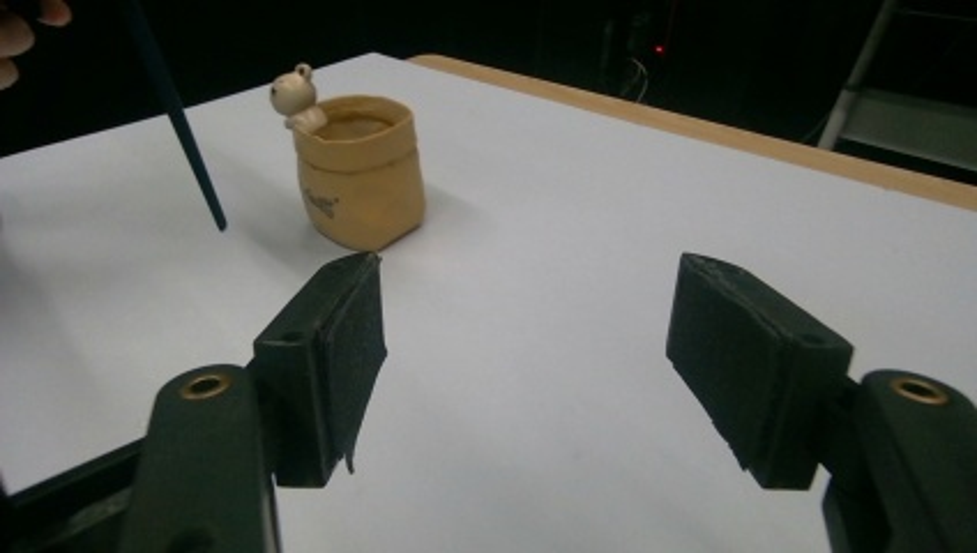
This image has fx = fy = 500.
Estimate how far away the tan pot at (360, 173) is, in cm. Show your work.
Real size: about 7.2 cm
Edges: (301, 181), (417, 164)
Size in the image = sqrt((417 - 301)^2 + (181 - 164)^2) = 117 px
Depth = focal length * real size / size in the image = 500 * 7.2 / 117 = 30.8 cm
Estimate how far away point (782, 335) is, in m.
0.070
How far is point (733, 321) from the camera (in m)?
0.081
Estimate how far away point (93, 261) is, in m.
0.325
